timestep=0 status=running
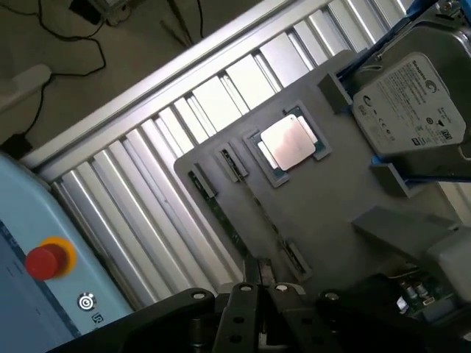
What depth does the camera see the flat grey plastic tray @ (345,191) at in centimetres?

The camera is 27.9 centimetres from the flat grey plastic tray @ (345,191).

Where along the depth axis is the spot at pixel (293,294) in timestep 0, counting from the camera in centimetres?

I'd estimate 10.5 centimetres.

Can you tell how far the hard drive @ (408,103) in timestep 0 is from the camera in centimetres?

About 18.9 centimetres.

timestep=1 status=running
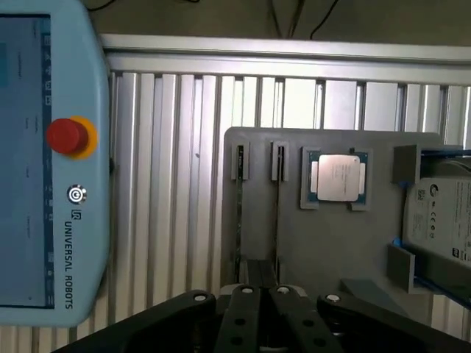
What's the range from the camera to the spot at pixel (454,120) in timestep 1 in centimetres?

It's roughly 27.9 centimetres from the lens.

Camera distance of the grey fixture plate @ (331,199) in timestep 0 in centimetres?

It's roughly 28.0 centimetres from the lens.

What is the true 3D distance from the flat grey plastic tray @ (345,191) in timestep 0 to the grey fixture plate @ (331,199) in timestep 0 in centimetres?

~1.6 centimetres

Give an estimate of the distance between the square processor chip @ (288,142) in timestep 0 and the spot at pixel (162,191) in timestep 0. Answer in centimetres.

I'd say 13.4 centimetres.

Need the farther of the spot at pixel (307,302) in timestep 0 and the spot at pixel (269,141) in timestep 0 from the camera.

the spot at pixel (269,141) in timestep 0

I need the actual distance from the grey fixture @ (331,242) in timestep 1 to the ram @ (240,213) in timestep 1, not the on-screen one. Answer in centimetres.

Straight line: 9.2 centimetres.

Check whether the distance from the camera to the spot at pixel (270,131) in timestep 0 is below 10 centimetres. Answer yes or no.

no

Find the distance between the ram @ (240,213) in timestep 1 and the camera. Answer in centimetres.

It's roughly 27.8 centimetres from the lens.

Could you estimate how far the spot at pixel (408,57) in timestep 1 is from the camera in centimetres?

Around 27.5 centimetres.

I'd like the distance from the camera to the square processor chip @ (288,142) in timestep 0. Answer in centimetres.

Somewhere near 26.6 centimetres.

